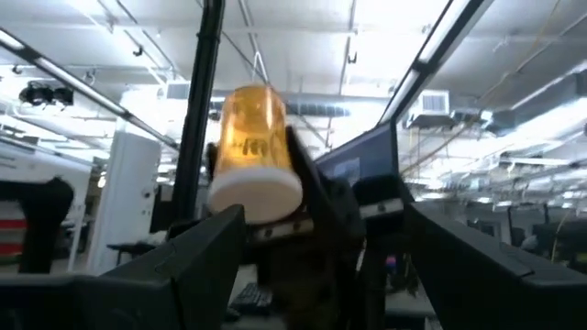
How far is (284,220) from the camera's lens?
22.1 cm

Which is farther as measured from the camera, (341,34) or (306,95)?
(306,95)

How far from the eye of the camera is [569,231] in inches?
147.52

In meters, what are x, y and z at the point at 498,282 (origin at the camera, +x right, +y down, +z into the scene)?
(0.044, 0.025, 0.065)

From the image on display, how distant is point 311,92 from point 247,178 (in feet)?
12.462

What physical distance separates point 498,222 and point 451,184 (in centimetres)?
91.0

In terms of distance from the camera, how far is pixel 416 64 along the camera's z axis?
2369 millimetres

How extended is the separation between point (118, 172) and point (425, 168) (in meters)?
4.504

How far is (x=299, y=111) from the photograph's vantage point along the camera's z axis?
374.2 centimetres

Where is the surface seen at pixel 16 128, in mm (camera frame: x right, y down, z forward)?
(-3965, -541, 4177)

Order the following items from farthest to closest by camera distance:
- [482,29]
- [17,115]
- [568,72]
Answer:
[17,115]
[568,72]
[482,29]

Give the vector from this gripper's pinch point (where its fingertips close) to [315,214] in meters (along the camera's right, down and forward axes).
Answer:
(0.000, 0.010, 0.069)

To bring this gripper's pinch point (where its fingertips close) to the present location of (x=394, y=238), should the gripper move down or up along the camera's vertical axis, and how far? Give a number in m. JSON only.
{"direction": "down", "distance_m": 0.030}

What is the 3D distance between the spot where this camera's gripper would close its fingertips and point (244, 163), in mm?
49

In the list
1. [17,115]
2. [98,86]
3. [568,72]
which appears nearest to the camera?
[568,72]

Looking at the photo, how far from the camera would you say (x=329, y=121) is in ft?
13.129

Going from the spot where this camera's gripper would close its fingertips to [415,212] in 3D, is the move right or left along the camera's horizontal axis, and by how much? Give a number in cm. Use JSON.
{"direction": "right", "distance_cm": 3.0}

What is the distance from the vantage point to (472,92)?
11.916ft

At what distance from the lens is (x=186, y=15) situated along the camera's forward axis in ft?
9.035

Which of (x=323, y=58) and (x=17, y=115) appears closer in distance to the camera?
(x=323, y=58)

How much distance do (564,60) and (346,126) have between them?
240.8cm

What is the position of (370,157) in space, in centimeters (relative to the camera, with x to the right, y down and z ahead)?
(22.2, -3.0, 90.9)

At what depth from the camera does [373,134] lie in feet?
2.960

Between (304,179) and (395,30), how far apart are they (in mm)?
3112

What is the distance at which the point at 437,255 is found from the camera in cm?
8.7

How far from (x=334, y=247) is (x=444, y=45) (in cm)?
231.8

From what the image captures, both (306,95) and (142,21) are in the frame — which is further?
(306,95)
